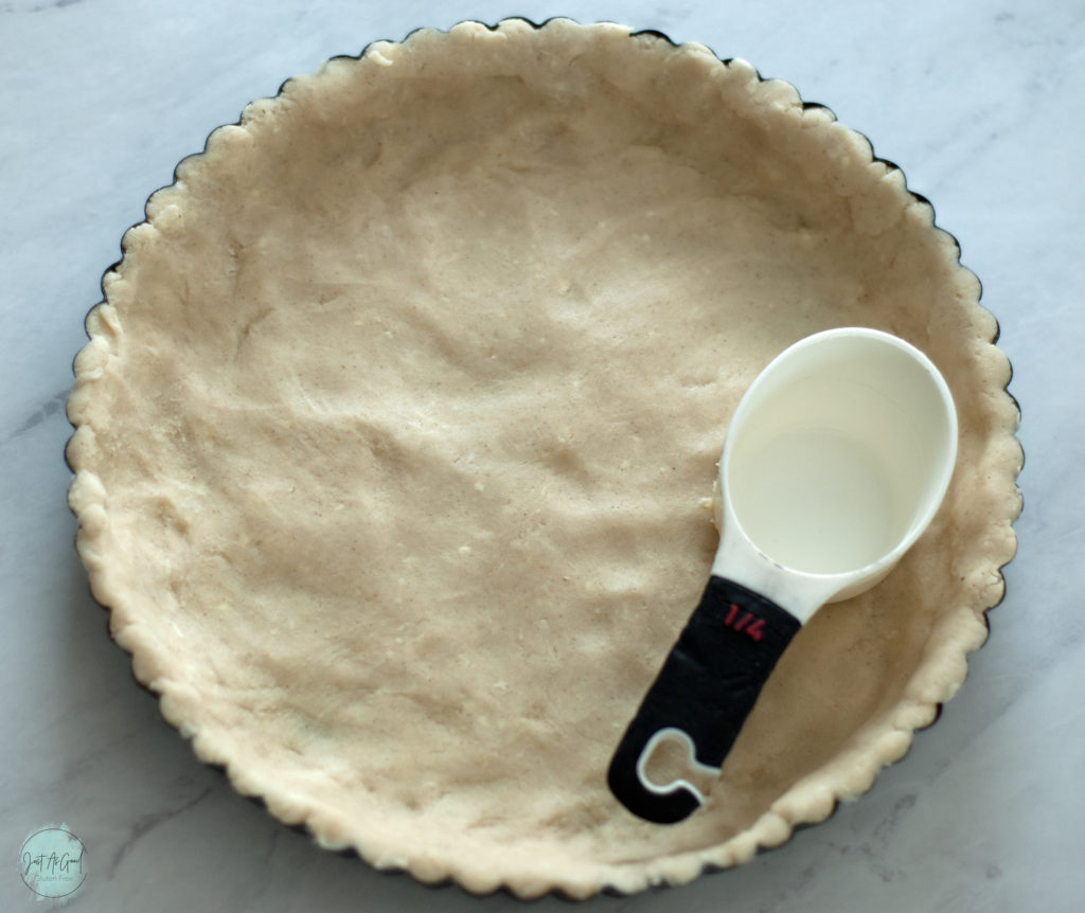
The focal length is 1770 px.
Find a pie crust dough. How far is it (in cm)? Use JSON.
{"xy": [510, 443], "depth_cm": 48.1}
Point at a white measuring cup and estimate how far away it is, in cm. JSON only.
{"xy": [795, 536], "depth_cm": 46.8}
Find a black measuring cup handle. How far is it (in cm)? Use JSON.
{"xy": [703, 692], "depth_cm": 43.5}
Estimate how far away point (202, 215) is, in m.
0.477
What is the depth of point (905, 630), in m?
0.460
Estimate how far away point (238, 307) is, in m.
0.487
